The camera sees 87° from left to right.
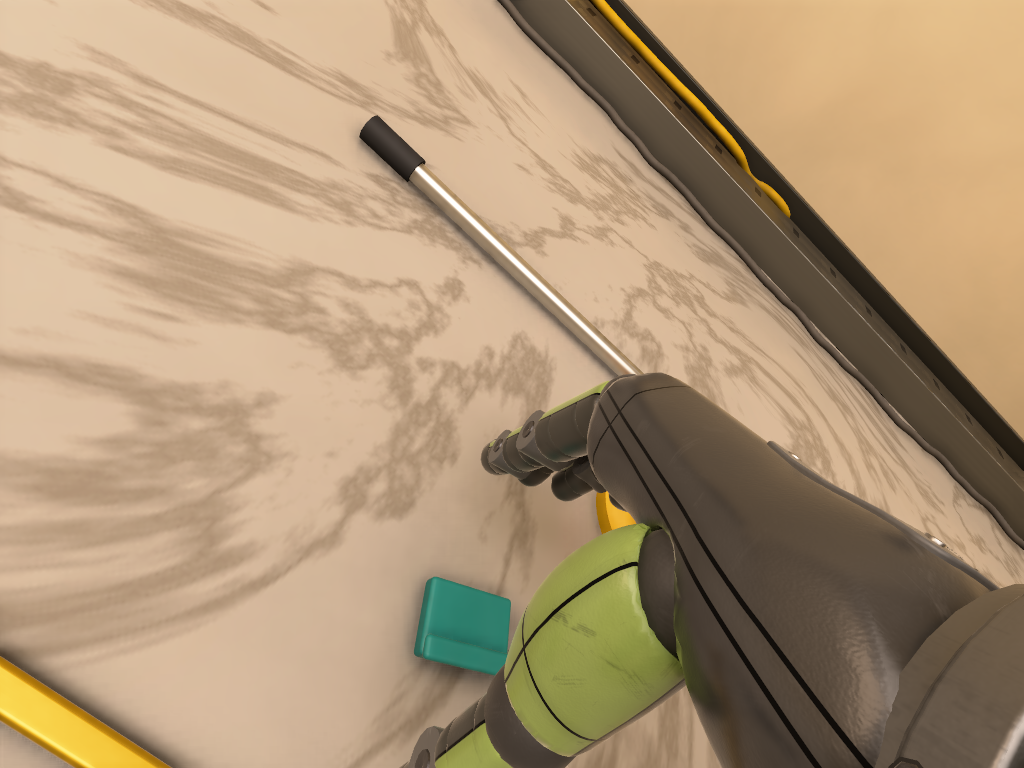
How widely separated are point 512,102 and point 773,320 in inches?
15.50

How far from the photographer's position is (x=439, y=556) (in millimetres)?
236

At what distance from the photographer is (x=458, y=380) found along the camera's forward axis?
11.60 inches

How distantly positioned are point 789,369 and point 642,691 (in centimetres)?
58.8

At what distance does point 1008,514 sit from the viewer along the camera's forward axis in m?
0.80

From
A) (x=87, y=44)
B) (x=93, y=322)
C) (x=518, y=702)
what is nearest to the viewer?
(x=518, y=702)

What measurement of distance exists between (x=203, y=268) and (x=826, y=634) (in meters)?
0.26

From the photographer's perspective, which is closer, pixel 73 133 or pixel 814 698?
pixel 814 698

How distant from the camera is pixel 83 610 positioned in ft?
0.52

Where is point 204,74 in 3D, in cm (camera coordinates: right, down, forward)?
(-16.9, -17.0, 29.6)

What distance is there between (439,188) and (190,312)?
18.3 centimetres

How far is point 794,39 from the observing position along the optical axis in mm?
844

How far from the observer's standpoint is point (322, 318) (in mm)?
262

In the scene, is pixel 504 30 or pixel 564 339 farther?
pixel 504 30

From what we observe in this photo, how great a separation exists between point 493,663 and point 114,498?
148 millimetres

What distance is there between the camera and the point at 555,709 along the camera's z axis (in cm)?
9.9

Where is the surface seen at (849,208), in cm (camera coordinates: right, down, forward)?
(59.6, -31.0, 95.1)

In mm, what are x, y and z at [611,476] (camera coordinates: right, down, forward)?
(22, 21, 120)

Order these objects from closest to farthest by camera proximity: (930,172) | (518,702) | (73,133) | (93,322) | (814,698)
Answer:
1. (814,698)
2. (518,702)
3. (93,322)
4. (73,133)
5. (930,172)

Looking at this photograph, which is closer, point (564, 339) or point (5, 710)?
point (5, 710)

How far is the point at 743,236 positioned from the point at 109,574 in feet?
2.41

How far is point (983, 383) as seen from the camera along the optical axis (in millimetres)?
1040

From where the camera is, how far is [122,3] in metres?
0.29
